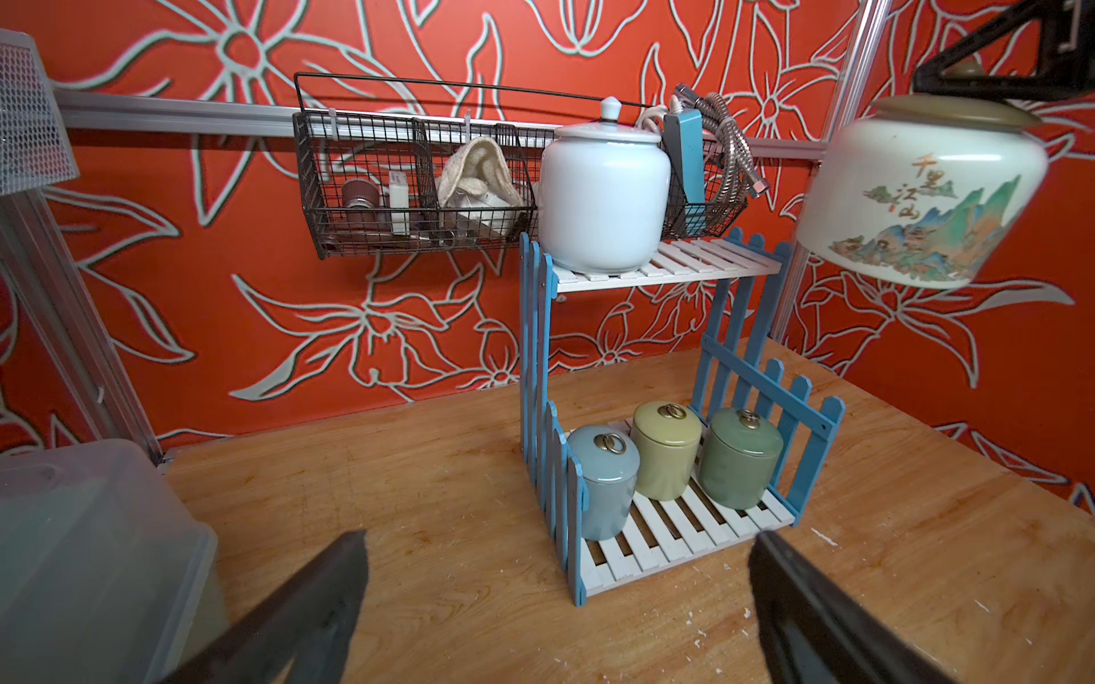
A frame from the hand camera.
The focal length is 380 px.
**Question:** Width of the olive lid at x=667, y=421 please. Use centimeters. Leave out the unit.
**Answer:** 4.9

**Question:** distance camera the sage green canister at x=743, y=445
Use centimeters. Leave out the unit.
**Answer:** 43.1

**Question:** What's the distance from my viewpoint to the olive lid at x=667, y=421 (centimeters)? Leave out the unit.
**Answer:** 44.5

